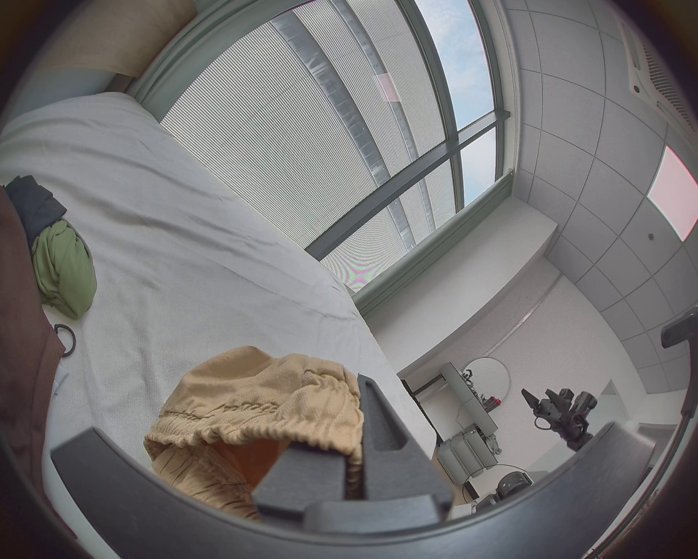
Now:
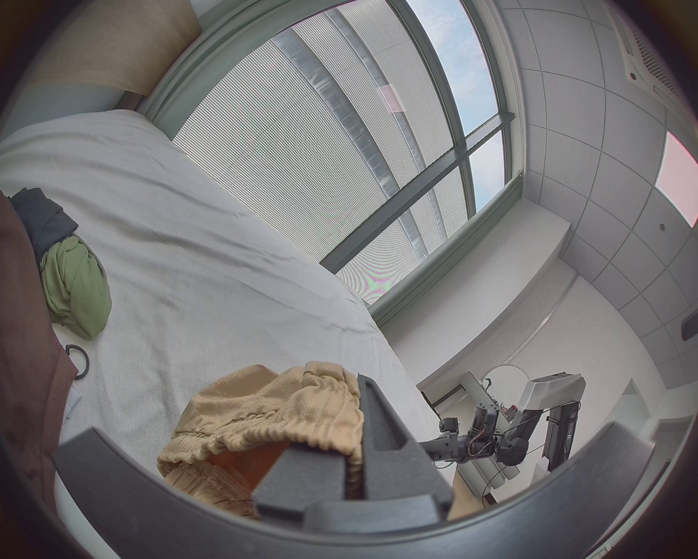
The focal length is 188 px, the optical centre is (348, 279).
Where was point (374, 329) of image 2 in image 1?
[357, 316]
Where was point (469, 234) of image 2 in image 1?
[455, 227]
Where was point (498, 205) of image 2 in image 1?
[487, 201]
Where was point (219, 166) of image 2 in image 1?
[206, 149]
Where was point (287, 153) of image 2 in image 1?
[275, 138]
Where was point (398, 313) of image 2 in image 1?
[381, 303]
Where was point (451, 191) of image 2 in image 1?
[442, 183]
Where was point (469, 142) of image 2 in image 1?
[461, 136]
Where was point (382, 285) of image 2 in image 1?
[363, 276]
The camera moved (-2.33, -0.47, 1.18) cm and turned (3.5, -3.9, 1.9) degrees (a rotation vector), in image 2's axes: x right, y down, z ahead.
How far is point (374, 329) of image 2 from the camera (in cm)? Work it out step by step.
Match in image 1: (357, 316)
Lens distortion: small
Without the rotation = (357, 316) rotated by (-3.5, 3.9, -1.9) degrees = (372, 328)
Shift in x = 372 - 374 = -2 px, too small to triangulate
Depth: about 130.9 cm
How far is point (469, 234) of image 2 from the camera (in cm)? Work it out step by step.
Match in image 1: (455, 227)
Lens distortion: too large to triangulate
Depth: about 185.7 cm
